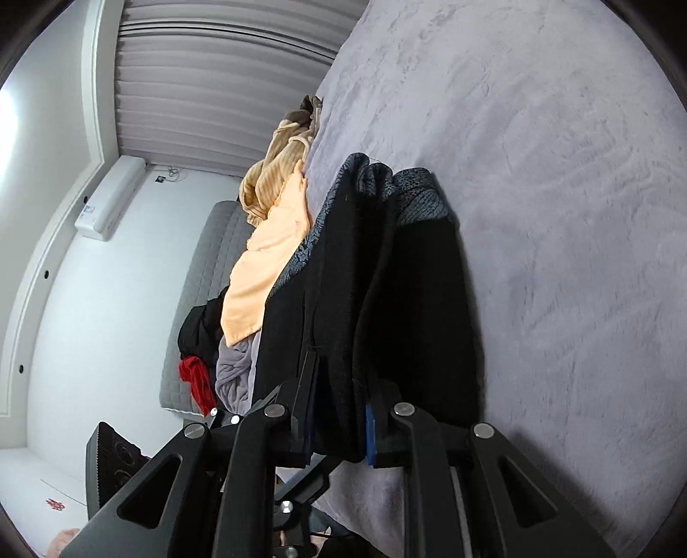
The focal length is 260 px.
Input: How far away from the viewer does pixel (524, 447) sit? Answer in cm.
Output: Approx. 7.0 centimetres
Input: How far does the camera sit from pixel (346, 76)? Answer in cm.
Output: Approx. 61.3 centimetres
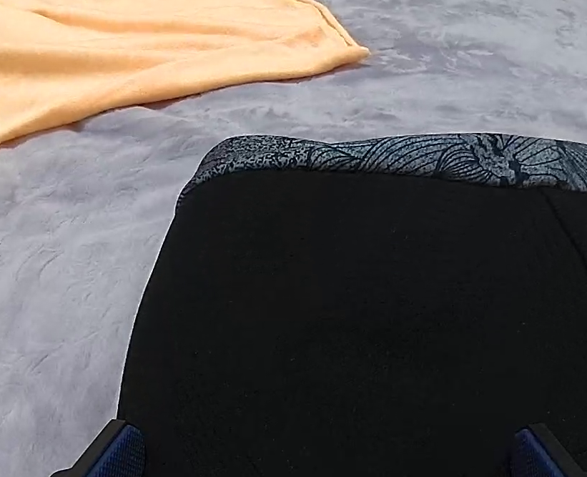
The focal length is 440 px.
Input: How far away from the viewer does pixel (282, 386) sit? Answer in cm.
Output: Approx. 12.3 centimetres
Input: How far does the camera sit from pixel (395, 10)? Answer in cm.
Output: Approx. 51.6 centimetres
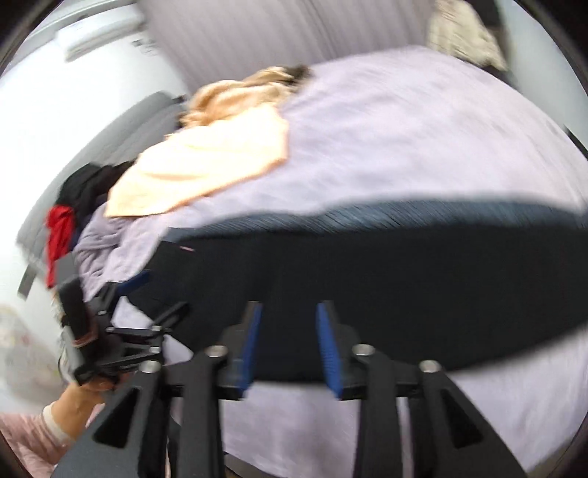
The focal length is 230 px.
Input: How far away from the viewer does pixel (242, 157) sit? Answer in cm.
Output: Approx. 50.4 centimetres
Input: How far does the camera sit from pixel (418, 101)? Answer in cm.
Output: Approx. 37.4 centimetres
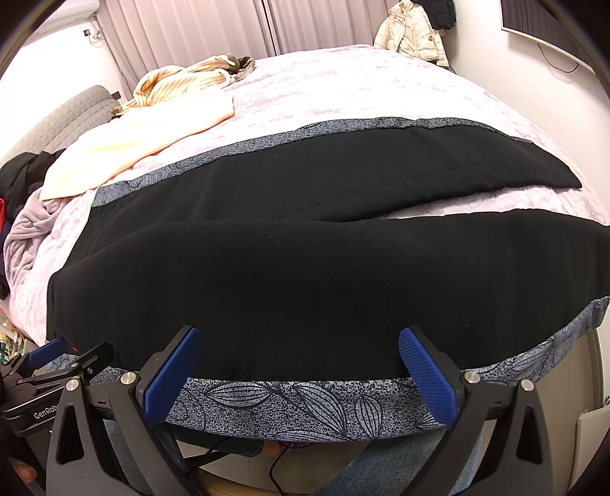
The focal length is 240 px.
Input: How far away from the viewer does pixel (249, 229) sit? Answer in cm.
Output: Approx. 14.9 centimetres
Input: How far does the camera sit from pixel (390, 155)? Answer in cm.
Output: Approx. 20.4 centimetres
